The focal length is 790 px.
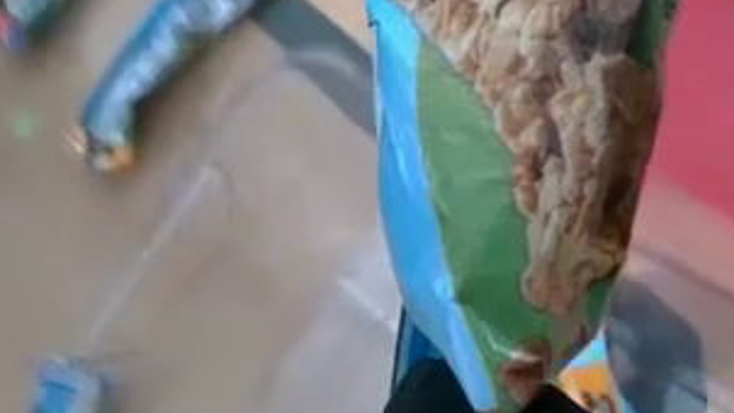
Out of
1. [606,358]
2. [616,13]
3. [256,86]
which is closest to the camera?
[616,13]

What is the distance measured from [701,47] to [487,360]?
0.260m

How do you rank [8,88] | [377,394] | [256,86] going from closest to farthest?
[377,394]
[256,86]
[8,88]

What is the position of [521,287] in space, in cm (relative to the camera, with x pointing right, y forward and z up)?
(1.6, 8.3, -0.9)

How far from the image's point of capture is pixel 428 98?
0.289 ft

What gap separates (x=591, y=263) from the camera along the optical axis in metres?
0.084

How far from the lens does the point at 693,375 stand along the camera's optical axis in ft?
0.865

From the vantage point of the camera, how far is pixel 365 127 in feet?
1.125

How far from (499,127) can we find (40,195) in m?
0.360

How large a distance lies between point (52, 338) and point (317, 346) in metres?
0.135

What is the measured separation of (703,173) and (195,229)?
21.5 centimetres

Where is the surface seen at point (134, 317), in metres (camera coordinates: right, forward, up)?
(-0.104, 0.354, -0.050)

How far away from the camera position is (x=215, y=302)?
0.342 m

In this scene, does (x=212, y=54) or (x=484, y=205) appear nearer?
(x=484, y=205)

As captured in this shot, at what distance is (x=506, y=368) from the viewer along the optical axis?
0.271ft

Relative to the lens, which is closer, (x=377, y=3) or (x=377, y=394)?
(x=377, y=3)

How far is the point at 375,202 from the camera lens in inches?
12.96

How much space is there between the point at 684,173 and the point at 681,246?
0.093 ft

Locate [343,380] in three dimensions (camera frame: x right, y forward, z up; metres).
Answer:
(-0.009, 0.309, -0.069)

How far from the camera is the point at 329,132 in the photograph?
1.145 feet

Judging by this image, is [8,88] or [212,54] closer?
[212,54]

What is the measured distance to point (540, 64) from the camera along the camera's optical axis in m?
0.083

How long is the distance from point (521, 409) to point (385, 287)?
0.232 meters
